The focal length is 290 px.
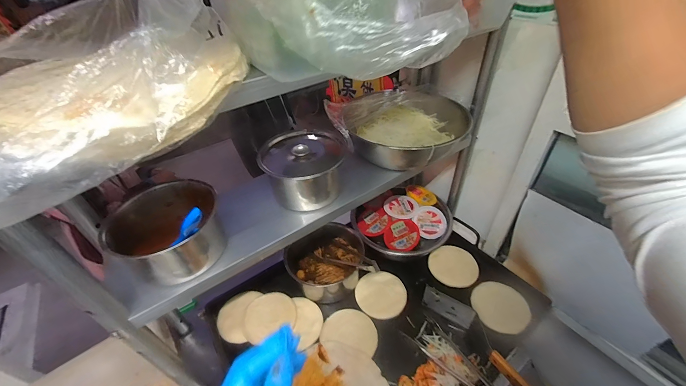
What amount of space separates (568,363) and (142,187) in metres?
1.57

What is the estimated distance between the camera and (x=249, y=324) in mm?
667

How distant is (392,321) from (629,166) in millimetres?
579

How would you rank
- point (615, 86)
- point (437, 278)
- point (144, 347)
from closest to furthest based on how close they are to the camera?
point (615, 86), point (144, 347), point (437, 278)

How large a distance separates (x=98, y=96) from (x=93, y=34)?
0.20 metres

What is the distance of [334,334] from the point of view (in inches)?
25.71

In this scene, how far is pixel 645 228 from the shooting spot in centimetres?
20.2

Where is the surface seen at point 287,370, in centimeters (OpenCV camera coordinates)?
(-4.8, 15.2, 25.0)

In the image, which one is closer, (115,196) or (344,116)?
(344,116)

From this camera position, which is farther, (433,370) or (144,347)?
(433,370)

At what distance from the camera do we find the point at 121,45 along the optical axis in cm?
21.1

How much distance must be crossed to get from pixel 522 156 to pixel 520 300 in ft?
1.12

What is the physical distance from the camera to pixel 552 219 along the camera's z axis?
0.64 m

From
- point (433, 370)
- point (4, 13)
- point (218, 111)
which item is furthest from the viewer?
point (4, 13)

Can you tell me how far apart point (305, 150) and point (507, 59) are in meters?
0.45

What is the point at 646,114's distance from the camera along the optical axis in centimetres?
19.2

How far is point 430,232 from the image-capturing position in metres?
0.77

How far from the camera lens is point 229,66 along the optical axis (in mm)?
308

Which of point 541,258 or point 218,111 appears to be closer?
point 218,111

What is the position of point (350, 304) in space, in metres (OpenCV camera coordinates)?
(0.018, 0.272, 0.717)

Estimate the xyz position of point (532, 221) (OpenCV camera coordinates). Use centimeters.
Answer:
(44.1, 6.5, 68.0)

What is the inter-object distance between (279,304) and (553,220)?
0.65m

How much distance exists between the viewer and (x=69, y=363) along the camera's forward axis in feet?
2.07
